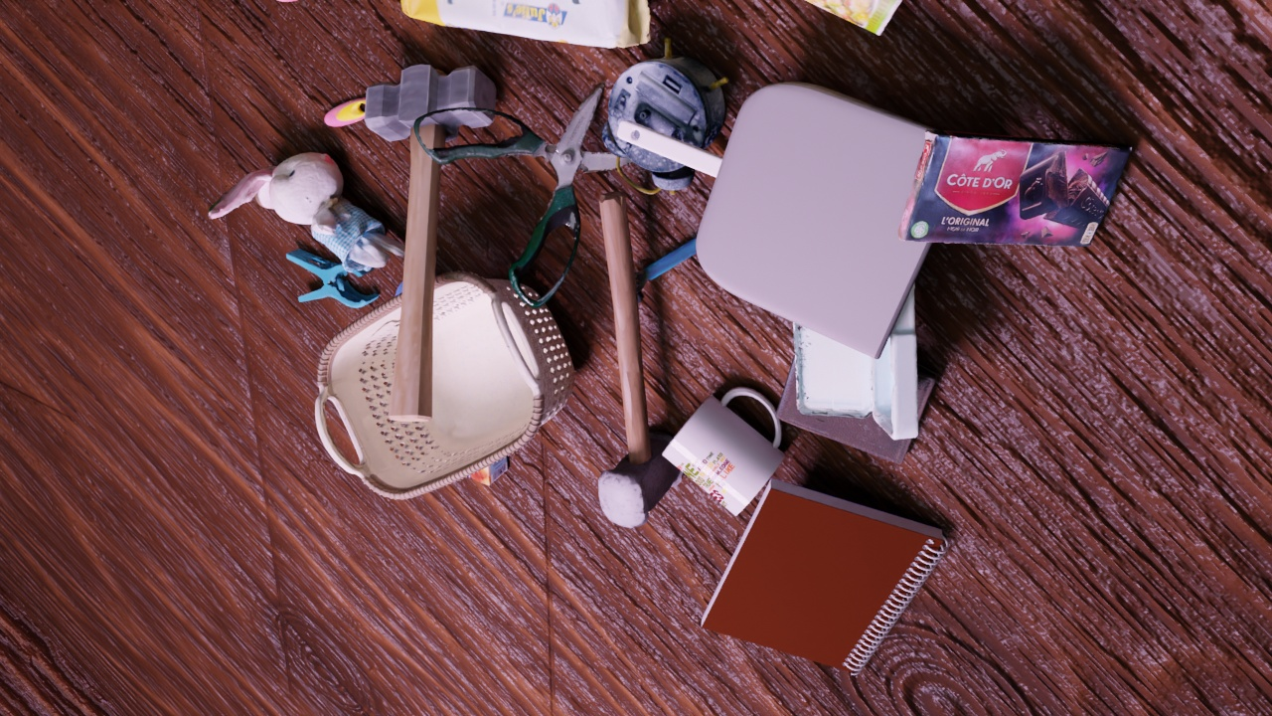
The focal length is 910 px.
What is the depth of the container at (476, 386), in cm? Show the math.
Endpoints: (321, 443), (556, 322)
Physical span ~ 26.3 cm
Span in pixels = sqrt((556 - 321)**2 + (443 - 322)**2) = 264 px
Distance = focal length * physical span / span in pixels = 910 * 26.3 / 264 = 90.7 cm
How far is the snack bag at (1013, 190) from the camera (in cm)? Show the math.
Endpoints: (913, 187), (1111, 200)
Physical span ~ 13.3 cm
Span in pixels = sqrt((1111 - 913)**2 + (200 - 187)**2) = 198 px
Distance = focal length * physical span / span in pixels = 910 * 13.3 / 198 = 61.1 cm
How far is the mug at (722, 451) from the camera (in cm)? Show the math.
Endpoints: (768, 401), (698, 485)
Physical span ~ 10.4 cm
Span in pixels = sqrt((768 - 698)**2 + (485 - 401)**2) = 109 px
Distance = focal length * physical span / span in pixels = 910 * 10.4 / 109 = 86.8 cm
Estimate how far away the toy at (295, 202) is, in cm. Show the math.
Endpoints: (231, 188), (403, 254)
Physical span ~ 19.7 cm
Span in pixels = sqrt((403 - 231)**2 + (254 - 188)**2) = 184 px
Distance = focal length * physical span / span in pixels = 910 * 19.7 / 184 = 97.4 cm
